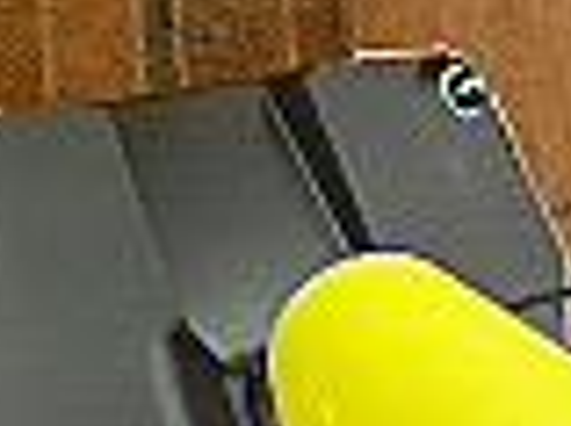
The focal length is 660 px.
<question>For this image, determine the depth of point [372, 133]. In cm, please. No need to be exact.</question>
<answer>64 centimetres</answer>
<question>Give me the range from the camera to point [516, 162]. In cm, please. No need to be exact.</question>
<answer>72 centimetres</answer>
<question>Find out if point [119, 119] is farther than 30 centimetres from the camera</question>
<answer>yes</answer>
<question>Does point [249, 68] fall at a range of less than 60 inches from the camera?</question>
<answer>yes</answer>
